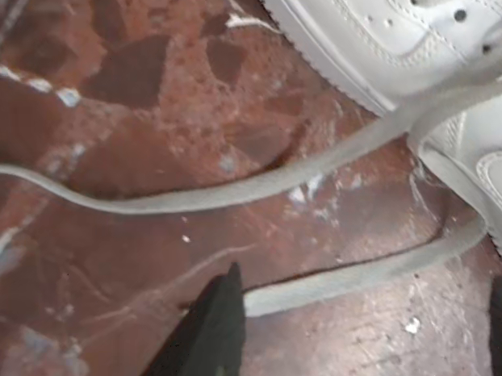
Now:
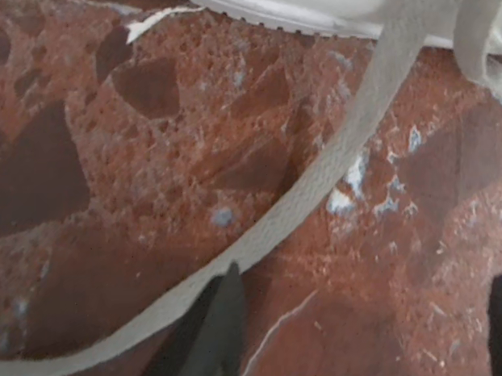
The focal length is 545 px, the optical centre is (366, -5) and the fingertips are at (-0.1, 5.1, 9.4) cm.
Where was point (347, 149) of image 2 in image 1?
[321, 167]
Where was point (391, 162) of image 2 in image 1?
[337, 188]
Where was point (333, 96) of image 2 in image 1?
[324, 128]
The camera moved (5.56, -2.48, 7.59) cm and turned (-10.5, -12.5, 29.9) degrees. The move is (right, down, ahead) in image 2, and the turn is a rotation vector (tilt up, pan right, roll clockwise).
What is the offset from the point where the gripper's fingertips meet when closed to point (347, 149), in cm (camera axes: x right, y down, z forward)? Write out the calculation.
In image 1: (321, 167)
Lens distortion: small
With the camera's turn undone = (321, 167) rotated by (10.5, 12.5, -29.9) degrees = (500, 38)
Parallax in x = 500 − 347 = 153 px
Pixels from centre = 500 − 366 = 134 px
Depth = (focal length × move right − pixels from centre × move ahead) / parallax = (545 × 5.56 − 134 × 7.59) / 153 = (3030.2 − 1017.06) / 153 = 2013.14 / 153 = 13.2 cm
Right of the camera ≈ -0.5 cm
Down from the camera ≈ 3.5 cm
Offset = (right, down, depth) − fingertips = (-0.5, 3.5, 13.2) − (-0.1, 5.1, 9.4) = (-0.4, -1.6, 3.8) cm
Is that point where the fingertips would close? no
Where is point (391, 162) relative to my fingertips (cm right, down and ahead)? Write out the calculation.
In image 1: (337, 188)
Lens distortion: small
With the camera's turn undone = (337, 188) rotated by (10.5, 12.5, -29.9) degrees = (524, 48)
Parallax in x = 524 − 391 = 133 px
Pixels from centre = 524 − 366 = 158 px
Depth = (focal length × move right − pixels from centre × move ahead) / parallax = (545 × 5.56 − 158 × 7.59) / 133 = (3030.2 − 1199.22) / 133 = 1830.98 / 133 = 13.8 cm
Right of the camera ≈ 0.6 cm
Down from the camera ≈ 4.0 cm
Offset = (right, down, depth) − fingertips = (0.6, 4.0, 13.8) − (-0.1, 5.1, 9.4) = (0.7, -1.1, 4.4) cm
Is that point where the fingertips would close? no
